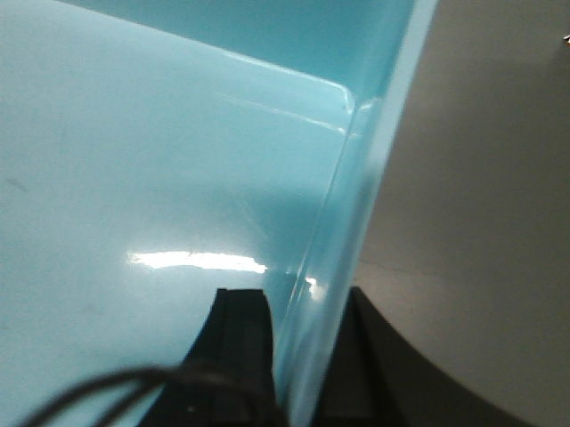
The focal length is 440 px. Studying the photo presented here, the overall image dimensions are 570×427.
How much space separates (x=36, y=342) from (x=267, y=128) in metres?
0.129

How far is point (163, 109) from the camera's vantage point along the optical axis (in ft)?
0.636

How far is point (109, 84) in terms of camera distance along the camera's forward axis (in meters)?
0.195

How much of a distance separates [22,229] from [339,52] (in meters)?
0.151

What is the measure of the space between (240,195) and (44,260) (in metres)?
0.084

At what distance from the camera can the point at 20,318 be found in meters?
0.179

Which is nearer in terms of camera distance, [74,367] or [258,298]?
[258,298]

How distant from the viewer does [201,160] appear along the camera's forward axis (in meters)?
0.193

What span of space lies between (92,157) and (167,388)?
0.455 ft

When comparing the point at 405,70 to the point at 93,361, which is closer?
the point at 405,70

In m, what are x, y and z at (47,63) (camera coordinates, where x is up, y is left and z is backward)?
(0.059, 0.104, -0.196)

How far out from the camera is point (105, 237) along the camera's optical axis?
0.603ft

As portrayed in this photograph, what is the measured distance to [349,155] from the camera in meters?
0.192

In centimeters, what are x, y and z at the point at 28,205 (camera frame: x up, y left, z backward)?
(-0.2, 10.7, -18.7)

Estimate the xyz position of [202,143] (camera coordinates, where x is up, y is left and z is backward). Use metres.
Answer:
(0.024, 0.036, -0.194)

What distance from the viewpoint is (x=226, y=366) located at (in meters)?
0.081

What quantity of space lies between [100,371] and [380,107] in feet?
0.505

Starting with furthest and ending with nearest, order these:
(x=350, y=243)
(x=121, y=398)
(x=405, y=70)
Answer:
(x=121, y=398) → (x=350, y=243) → (x=405, y=70)

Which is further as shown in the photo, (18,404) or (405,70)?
(18,404)

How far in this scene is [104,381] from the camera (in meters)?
0.187

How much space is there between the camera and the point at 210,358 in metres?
0.083

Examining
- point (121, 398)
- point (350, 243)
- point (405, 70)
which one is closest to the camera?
point (405, 70)
